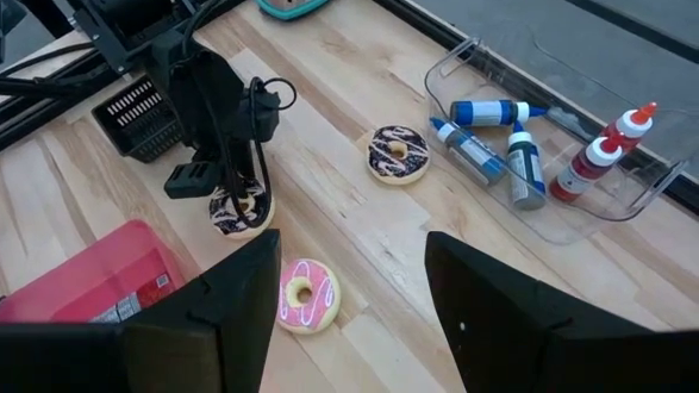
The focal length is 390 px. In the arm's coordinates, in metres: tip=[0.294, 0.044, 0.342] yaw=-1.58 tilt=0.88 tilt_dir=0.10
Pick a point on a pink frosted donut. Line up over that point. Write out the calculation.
Pink frosted donut: pixel (306, 317)
Where the gripper would land: (371, 359)
Gap right in the image ≈ -0.067 m
Gap up in the image ≈ 0.040 m
Image right, in the arm's axes = (cos(yaw), sin(yaw)) = (cos(-1.58), sin(-1.58)) = (-0.009, -1.000)
Image up, in the arm's axes = (-sin(yaw), cos(yaw)) = (1.000, -0.009)
Move = gap right · image right + gap up · image up = -0.067 · (-0.009, -1.000) + 0.040 · (1.000, -0.009) = (0.041, 0.067) m
New position = tip + move = (0.294, 0.044) + (0.041, 0.067) = (0.335, 0.111) m
Distance to move = √(0.041² + 0.067²) = 0.079 m
Lined up already (within 0.02 m)? 0.079 ≥ 0.02, so no
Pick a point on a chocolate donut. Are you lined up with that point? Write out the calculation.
Chocolate donut: pixel (398, 149)
Where the gripper would land: (371, 359)
Gap right in the image ≈ 0.052 m
Gap up in the image ≈ 0.251 m
Image right, in the arm's axes = (cos(yaw), sin(yaw)) = (cos(-1.58), sin(-1.58)) = (-0.009, -1.000)
Image up, in the arm's axes = (-sin(yaw), cos(yaw)) = (1.000, -0.009)
Move = gap right · image right + gap up · image up = 0.052 · (-0.009, -1.000) + 0.251 · (1.000, -0.009) = (0.251, -0.054) m
New position = tip + move = (0.294, 0.044) + (0.251, -0.054) = (0.545, -0.010) m
Distance to move = √(0.251² + (-0.054)²) = 0.257 m
Lined up (within 0.02 m)? 0.257 ≥ 0.02, so no
